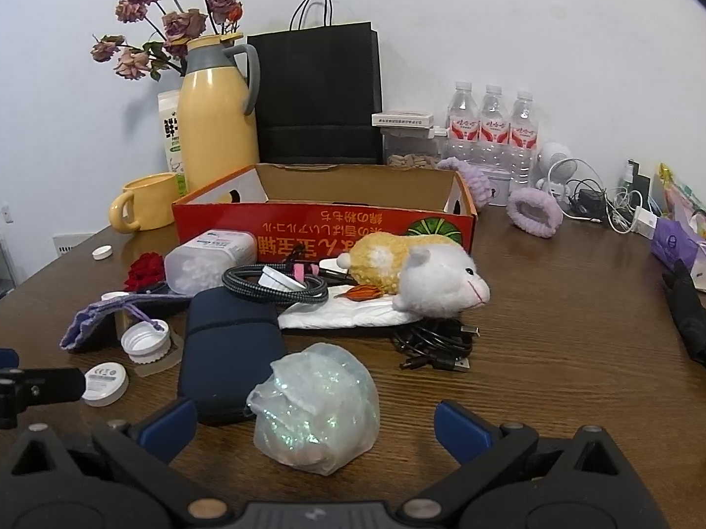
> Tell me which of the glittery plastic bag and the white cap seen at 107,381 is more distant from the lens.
The white cap.
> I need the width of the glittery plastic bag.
6.4 cm.
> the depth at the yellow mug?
51.5 cm.
